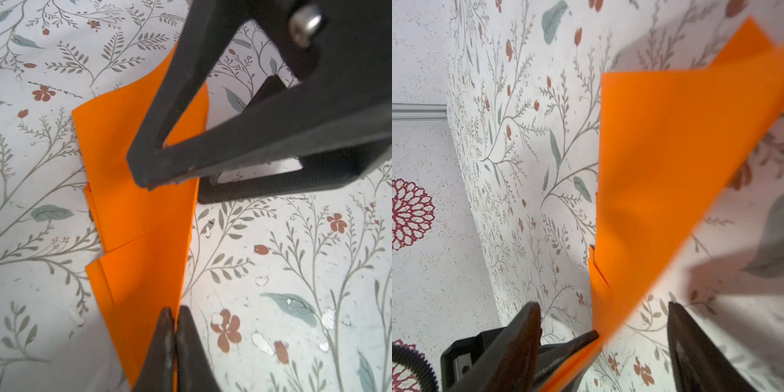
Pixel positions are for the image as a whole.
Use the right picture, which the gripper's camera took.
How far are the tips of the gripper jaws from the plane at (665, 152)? 0.070 m.
